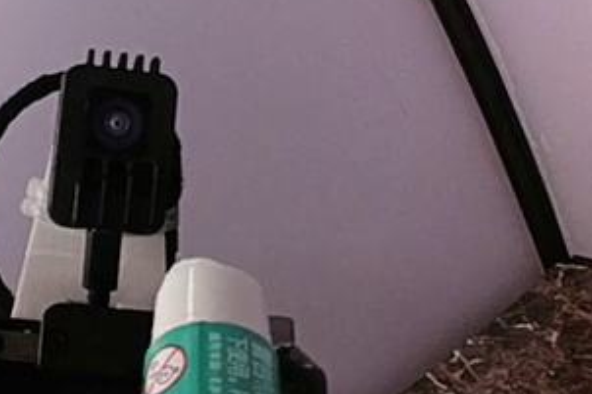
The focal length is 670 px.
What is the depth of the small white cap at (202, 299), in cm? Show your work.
True size ≈ 1.9 cm
Opposite edges: (155, 300), (262, 298)
Size in pixels = √((262 - 155)² + (300 - 298)²) = 107 px
Distance = focal length × true size / size in pixels = 670 × 1.9 / 107 = 11.9 cm
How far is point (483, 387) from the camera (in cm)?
62.6
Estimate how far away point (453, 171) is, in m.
0.771
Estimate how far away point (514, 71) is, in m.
0.736
